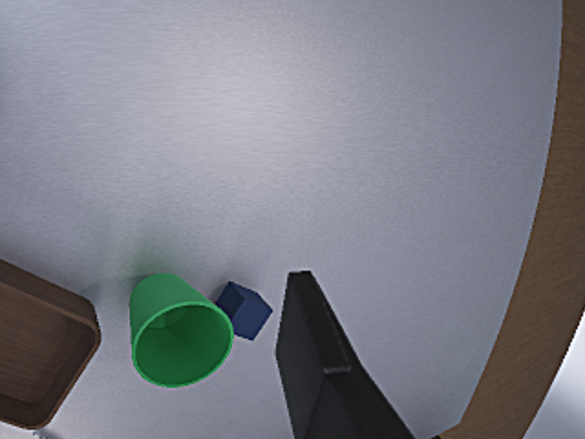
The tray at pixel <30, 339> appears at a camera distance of 14 in.
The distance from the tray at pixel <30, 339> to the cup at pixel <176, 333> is 6 in.
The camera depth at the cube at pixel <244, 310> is 17 in.
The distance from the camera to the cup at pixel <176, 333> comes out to 17 in.
